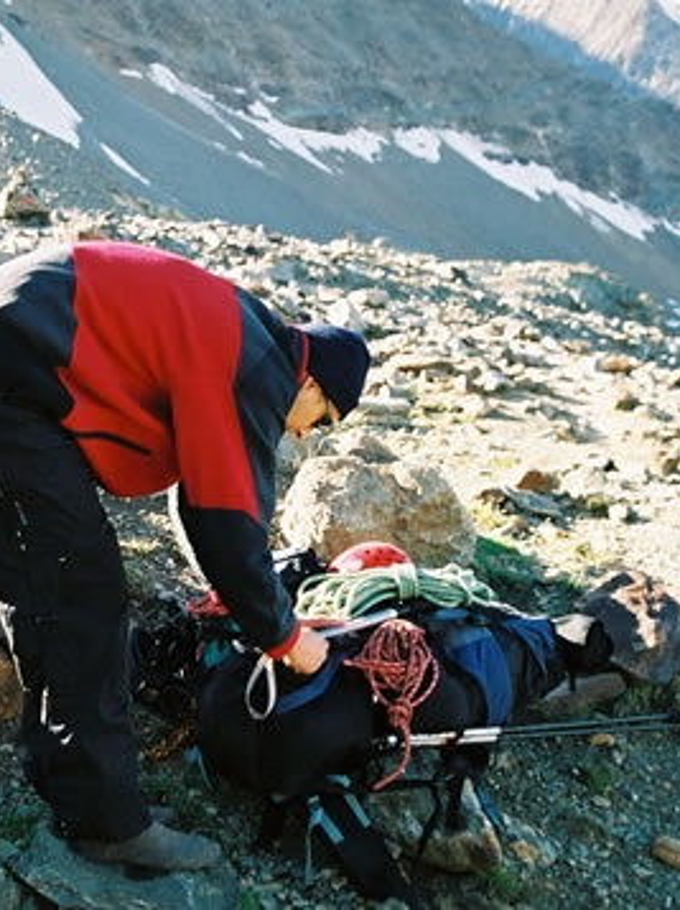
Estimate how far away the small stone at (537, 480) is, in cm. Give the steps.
Edges: (517, 479), (558, 486)
Real span ≈ 33.2 cm
Apparent span = √((558 − 517)² + (486 − 479)²) = 42 px
Focal length ≈ 1050 px
Distance from the camera = focal length × real span / apparent span = 1050 × 33.2 / 42 = 830.0 cm
